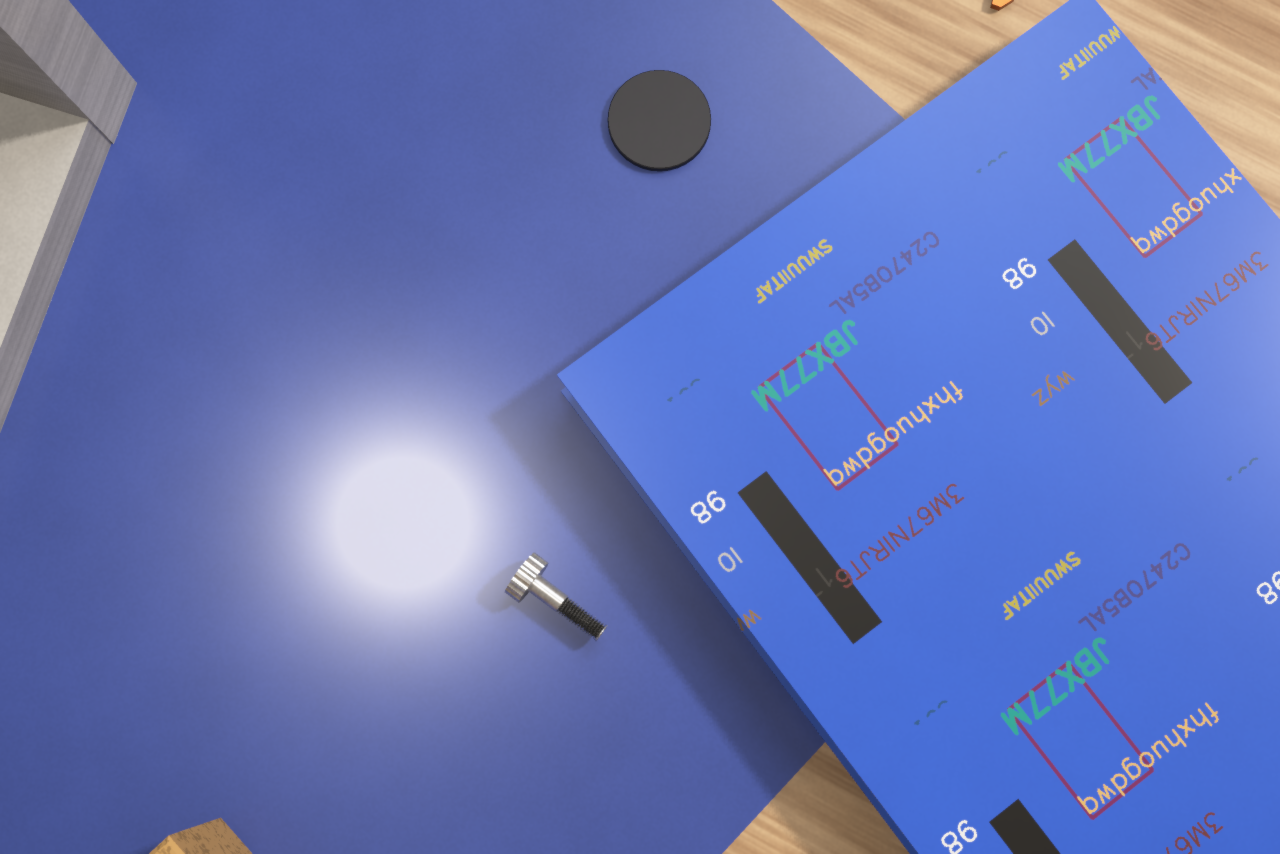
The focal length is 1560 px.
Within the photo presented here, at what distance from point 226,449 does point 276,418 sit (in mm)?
12

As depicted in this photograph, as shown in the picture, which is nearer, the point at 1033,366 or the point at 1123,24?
the point at 1033,366

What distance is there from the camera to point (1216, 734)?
0.285 m

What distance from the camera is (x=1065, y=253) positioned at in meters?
0.300

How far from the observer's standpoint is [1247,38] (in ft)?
1.072

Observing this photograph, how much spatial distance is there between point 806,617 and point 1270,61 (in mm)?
155

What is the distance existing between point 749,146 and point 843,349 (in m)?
0.052

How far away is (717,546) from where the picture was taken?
0.290 m

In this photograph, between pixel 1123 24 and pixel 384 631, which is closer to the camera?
pixel 384 631

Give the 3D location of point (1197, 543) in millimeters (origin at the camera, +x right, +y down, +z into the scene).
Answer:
(104, 22, 291)

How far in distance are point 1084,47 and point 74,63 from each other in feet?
0.636

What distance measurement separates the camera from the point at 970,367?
0.296 metres

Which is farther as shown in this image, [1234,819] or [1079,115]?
[1079,115]

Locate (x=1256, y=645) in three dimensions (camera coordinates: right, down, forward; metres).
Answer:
(0.114, 0.040, 0.288)

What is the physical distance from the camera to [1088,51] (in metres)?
0.306

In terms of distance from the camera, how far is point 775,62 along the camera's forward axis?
324 mm

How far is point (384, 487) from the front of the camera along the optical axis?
30.9 centimetres
